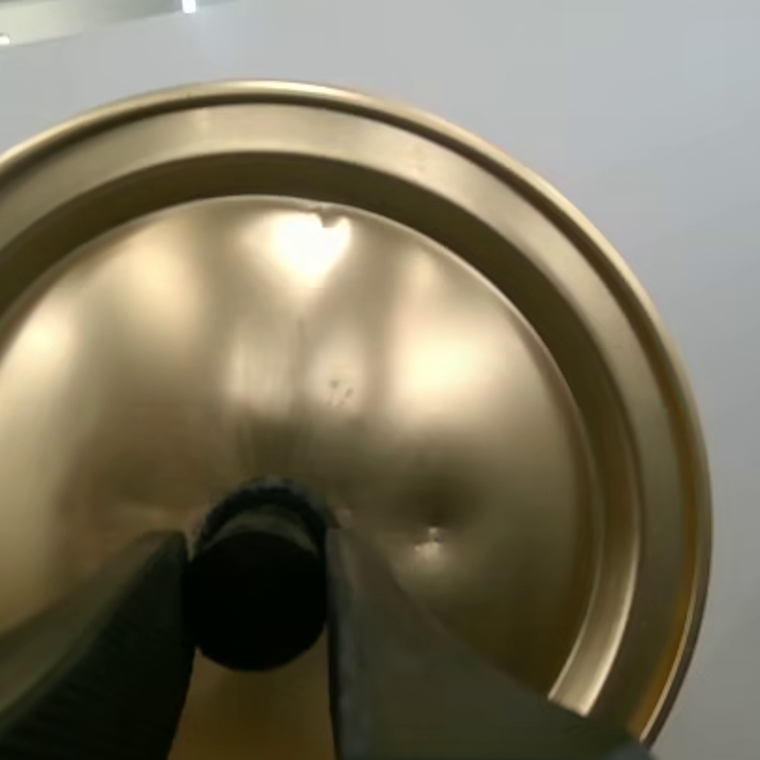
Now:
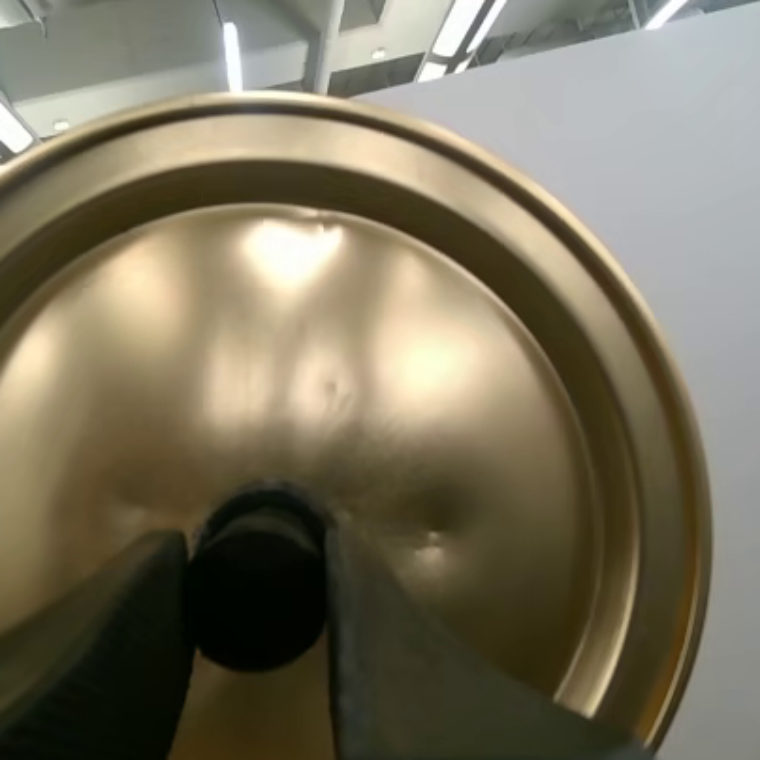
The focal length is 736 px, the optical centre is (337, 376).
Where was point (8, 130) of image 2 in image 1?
out of view
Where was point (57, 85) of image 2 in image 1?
out of view
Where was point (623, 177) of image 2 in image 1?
[599, 91]
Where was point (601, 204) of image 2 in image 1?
[574, 118]
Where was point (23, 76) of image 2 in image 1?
out of view
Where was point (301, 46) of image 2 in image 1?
out of view
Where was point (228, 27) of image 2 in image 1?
out of view
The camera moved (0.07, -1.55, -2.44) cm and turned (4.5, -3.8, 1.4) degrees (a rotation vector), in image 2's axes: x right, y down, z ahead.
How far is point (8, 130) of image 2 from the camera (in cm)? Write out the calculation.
Match in image 1: out of view, so can't triangulate
Depth ≈ 338.8 cm
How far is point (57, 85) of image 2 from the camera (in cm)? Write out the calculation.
Match in image 1: out of view, so can't triangulate
Depth ≈ 335.4 cm
